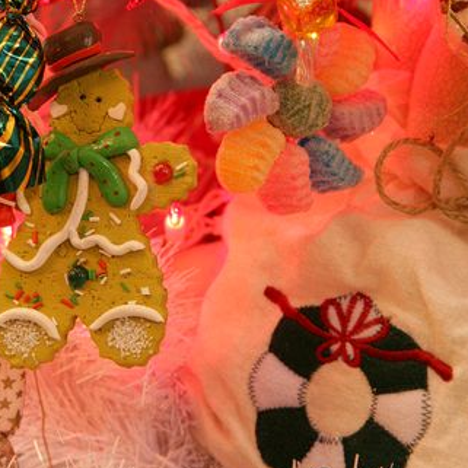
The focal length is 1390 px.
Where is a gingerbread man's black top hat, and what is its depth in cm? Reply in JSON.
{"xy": [73, 57], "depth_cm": 44.6}
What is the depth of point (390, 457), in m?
0.477
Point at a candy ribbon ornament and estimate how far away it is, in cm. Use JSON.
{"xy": [6, 86], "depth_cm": 43.2}
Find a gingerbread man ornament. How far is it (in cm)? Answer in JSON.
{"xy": [83, 244], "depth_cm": 44.9}
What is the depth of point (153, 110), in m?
0.649
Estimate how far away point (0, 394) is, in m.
0.495
